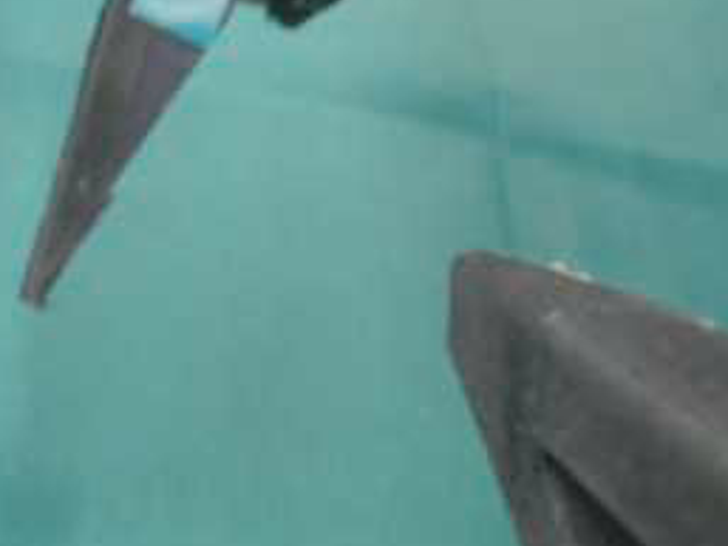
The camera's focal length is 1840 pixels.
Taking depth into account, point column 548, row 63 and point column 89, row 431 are 0.270 m apart.
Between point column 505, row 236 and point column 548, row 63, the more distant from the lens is point column 548, row 63.
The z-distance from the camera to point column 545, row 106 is 0.636 m.
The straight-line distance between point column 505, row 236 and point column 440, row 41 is 0.108 m.
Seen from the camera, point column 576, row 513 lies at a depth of 0.134 m.
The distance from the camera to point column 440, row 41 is 0.650 m.
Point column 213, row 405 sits 0.473 m from the camera.
